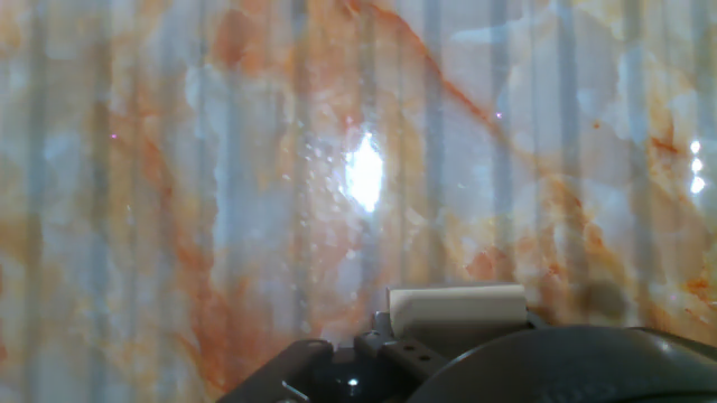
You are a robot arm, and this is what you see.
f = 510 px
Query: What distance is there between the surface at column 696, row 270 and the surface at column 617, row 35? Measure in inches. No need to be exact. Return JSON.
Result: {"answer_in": 6}
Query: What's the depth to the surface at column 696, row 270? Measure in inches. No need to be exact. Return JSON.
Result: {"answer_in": 13}
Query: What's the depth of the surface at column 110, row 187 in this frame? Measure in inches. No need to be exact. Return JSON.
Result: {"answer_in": 14}
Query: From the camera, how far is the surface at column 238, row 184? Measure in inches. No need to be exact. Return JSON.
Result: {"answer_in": 14}
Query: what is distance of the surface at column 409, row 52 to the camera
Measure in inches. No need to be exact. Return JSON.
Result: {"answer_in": 14}
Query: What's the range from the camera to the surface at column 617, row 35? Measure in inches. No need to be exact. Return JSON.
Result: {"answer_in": 14}
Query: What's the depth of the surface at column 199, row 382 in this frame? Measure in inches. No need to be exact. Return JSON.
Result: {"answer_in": 13}
